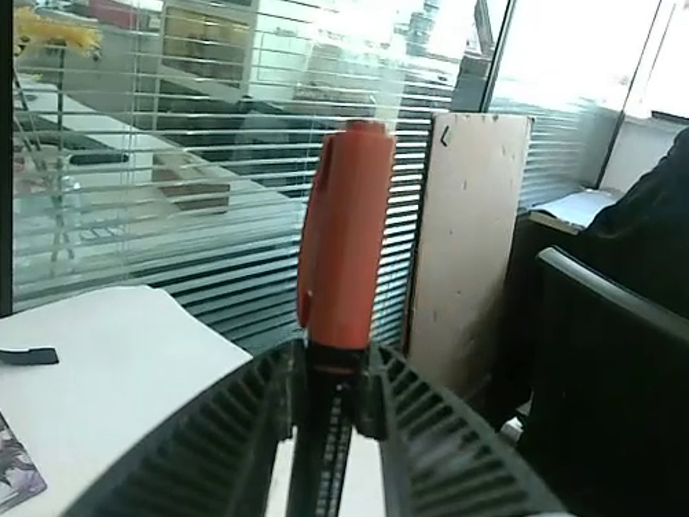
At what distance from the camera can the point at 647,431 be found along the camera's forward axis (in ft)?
2.003

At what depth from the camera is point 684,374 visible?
552mm

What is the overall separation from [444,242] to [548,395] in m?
0.482

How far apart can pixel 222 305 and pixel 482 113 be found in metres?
0.604

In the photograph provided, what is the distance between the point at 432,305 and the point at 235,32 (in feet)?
2.030

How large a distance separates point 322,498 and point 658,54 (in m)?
1.870

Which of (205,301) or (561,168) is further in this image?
(561,168)

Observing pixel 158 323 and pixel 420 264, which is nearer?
pixel 158 323

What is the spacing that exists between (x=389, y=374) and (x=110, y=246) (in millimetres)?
723

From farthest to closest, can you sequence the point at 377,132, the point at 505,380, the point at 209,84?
the point at 505,380 → the point at 209,84 → the point at 377,132

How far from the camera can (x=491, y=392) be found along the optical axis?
1.520m

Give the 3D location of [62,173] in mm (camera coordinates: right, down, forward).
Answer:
(-318, -95, 707)

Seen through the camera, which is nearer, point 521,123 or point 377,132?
point 377,132

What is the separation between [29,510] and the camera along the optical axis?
0.449 m

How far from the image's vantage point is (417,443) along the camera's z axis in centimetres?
9.9

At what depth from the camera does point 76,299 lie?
0.733 meters

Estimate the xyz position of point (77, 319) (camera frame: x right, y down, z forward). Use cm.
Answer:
(-29.4, 6.8, 69.1)

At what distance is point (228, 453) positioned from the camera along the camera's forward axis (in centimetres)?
9.6

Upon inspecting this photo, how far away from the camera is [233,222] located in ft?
2.993

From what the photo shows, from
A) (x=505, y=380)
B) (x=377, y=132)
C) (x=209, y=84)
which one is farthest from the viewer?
(x=505, y=380)

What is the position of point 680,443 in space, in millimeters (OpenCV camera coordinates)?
(319, 176, 586)

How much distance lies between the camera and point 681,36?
165.1cm

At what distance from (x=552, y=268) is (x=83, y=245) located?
538mm
